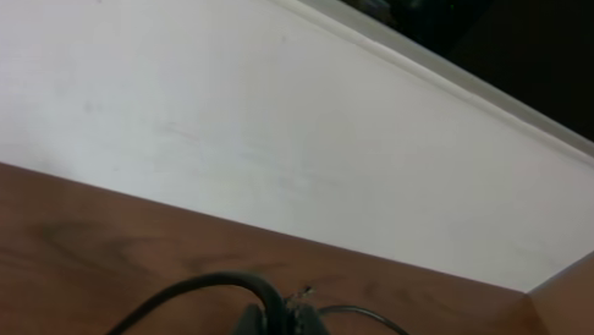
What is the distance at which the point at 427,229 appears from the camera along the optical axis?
30.58 inches

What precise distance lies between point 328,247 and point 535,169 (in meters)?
0.390

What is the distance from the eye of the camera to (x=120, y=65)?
18.16 inches

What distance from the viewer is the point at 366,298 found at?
70.9cm

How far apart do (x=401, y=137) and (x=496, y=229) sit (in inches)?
14.38

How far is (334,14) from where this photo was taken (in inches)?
18.72

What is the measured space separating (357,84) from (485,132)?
23.9cm

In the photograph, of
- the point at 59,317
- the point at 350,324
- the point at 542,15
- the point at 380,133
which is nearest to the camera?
the point at 59,317

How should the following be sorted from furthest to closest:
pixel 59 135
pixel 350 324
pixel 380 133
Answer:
1. pixel 350 324
2. pixel 380 133
3. pixel 59 135

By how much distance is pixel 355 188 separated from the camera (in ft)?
2.185

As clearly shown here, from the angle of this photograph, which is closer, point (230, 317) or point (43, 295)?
point (43, 295)

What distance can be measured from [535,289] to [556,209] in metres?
0.324

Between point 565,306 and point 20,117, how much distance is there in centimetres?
114.8

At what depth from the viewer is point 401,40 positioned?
542mm

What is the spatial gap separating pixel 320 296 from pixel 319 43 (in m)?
0.403

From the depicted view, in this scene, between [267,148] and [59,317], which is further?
[267,148]

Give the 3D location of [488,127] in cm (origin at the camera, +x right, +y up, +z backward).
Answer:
(29.2, 6.0, -62.2)

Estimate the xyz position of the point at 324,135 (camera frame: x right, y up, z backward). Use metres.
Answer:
(0.039, 0.046, -0.579)

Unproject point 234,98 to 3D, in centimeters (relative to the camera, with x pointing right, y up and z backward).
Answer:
(-8.2, 8.9, -51.6)

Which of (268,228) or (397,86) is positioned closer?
(397,86)

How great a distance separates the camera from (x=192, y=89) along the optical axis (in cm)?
49.7

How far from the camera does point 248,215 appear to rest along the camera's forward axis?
671 mm

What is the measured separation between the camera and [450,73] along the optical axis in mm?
573
